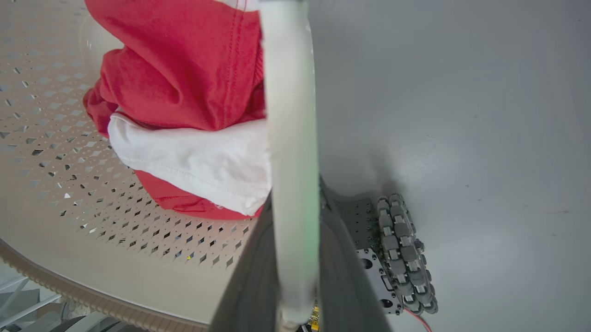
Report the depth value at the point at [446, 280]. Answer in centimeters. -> 50.4 centimeters
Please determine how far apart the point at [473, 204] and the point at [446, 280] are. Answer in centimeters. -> 20.4 centimeters
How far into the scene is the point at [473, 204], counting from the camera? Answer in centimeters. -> 42.1 centimeters
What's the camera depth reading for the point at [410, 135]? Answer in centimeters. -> 40.1 centimeters
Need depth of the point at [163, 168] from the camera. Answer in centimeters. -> 19.1 centimeters
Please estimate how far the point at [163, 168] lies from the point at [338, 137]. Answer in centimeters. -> 31.5 centimeters
